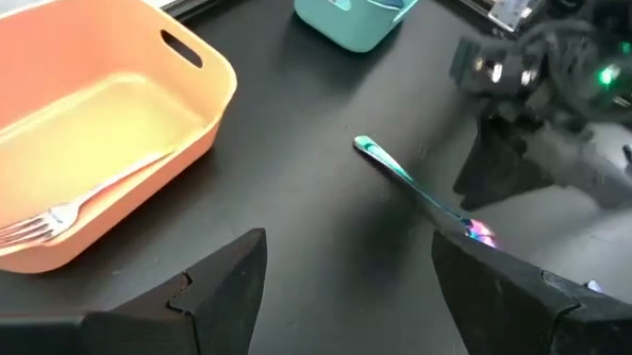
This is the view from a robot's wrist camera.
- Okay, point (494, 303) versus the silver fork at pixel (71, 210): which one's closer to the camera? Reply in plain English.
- In the comparison between point (494, 303) and the silver fork at pixel (71, 210), the closer to the camera is point (494, 303).
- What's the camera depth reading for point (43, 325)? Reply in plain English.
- Along the camera's viewing axis, point (43, 325) is 1.4 in out.
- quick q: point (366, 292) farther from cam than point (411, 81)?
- no
